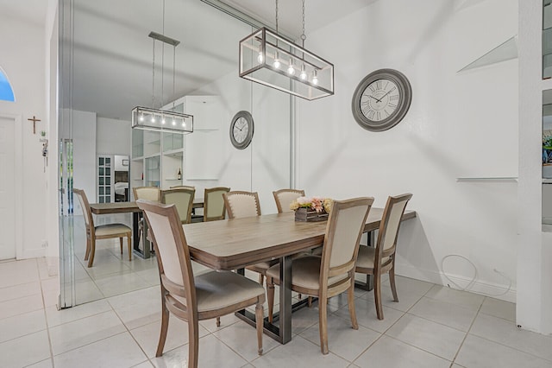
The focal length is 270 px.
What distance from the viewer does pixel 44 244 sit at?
3.88 metres

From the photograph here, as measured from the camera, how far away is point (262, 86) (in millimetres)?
4047

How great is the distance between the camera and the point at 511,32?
2.50 metres

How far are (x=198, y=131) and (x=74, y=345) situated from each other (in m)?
2.27

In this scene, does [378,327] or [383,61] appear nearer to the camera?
[378,327]

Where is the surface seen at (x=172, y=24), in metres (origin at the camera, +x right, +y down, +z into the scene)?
(-1.15, -1.78, 3.03)

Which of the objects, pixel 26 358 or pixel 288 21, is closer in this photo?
pixel 26 358

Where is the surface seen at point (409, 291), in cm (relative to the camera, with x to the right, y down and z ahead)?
(135, 109, 276)

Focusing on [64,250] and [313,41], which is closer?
[64,250]

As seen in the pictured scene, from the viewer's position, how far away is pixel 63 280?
91.1 inches

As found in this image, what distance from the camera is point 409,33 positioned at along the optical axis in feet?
10.2

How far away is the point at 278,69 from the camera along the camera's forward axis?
211cm

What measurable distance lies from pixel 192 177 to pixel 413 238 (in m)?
2.65

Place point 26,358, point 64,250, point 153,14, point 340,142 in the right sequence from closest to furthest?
point 26,358 → point 64,250 → point 153,14 → point 340,142

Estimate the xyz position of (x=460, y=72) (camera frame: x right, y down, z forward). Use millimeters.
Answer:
(1868, -1125, 2752)

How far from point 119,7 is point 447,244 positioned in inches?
163

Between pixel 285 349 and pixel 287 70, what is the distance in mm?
2060

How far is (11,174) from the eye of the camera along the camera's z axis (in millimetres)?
3691

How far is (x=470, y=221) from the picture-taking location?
2715mm

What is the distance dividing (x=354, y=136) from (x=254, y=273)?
2154mm

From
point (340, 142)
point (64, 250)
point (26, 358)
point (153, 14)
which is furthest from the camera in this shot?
point (340, 142)

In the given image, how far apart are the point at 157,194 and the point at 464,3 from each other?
3667 mm

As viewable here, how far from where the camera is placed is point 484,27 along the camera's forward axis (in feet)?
8.61
